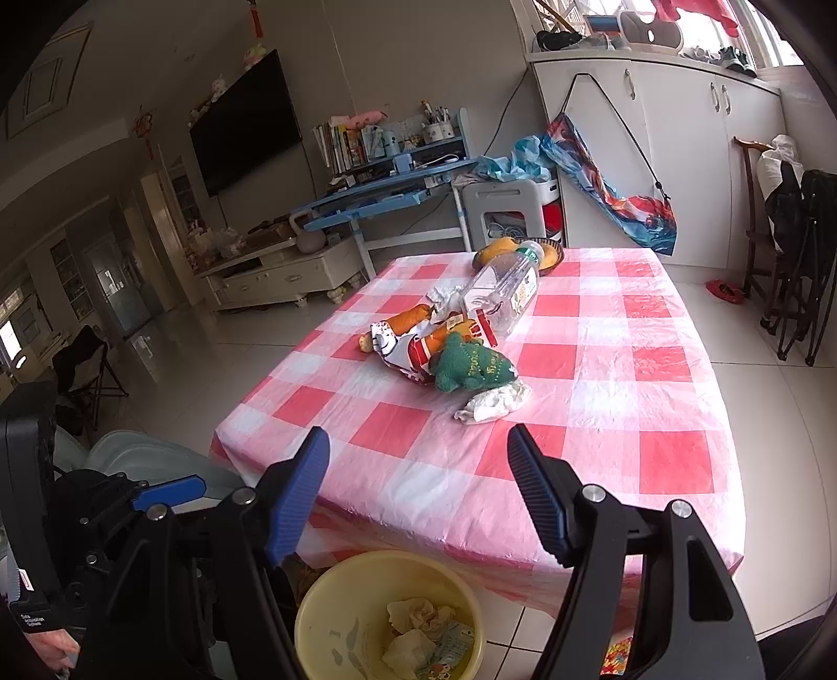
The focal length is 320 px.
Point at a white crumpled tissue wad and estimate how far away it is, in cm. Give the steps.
Location: (495, 406)
Edges: (454, 418), (531, 391)
Size in the image = √((531 − 454)² + (418 − 391)²) = 82 px
True size ≈ 6.5 cm
Distance from the camera = focal length × true size ÷ size in the image = 320 × 6.5 ÷ 82 = 25.4 cm
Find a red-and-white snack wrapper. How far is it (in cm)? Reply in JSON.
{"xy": [403, 348], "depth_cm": 30.1}
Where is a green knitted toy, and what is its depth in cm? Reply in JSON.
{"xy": [471, 366], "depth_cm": 24.4}
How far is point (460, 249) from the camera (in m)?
1.540
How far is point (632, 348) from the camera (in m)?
0.256
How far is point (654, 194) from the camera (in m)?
0.866
